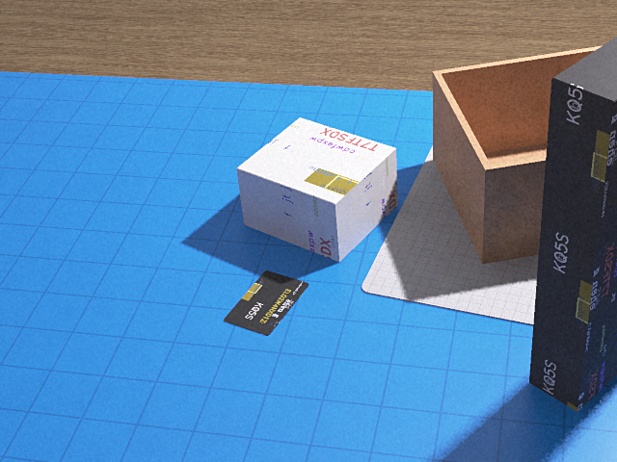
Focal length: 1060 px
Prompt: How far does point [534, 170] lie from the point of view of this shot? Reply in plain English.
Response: From the viewpoint of this photo, point [534, 170] is 104.1 cm away.

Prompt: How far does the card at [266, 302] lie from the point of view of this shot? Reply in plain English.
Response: From the viewpoint of this photo, the card at [266, 302] is 108.3 cm away.

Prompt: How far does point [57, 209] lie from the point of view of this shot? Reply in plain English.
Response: From the viewpoint of this photo, point [57, 209] is 124.2 cm away.

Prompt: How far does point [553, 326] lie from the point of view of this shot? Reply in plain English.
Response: From the viewpoint of this photo, point [553, 326] is 90.5 cm away.

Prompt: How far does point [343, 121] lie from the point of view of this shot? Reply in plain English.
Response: From the viewpoint of this photo, point [343, 121] is 134.5 cm away.

